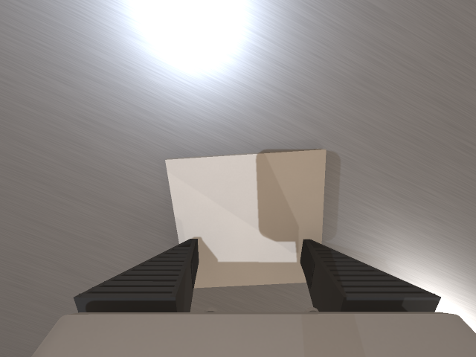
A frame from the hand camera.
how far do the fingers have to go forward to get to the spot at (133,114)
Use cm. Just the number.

1.4

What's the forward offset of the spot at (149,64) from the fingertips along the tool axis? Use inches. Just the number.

0.6

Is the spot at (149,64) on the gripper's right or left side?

left

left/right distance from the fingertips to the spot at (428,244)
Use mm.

106 to the right

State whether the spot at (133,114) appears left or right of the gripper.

left

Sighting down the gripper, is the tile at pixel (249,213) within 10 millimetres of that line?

no

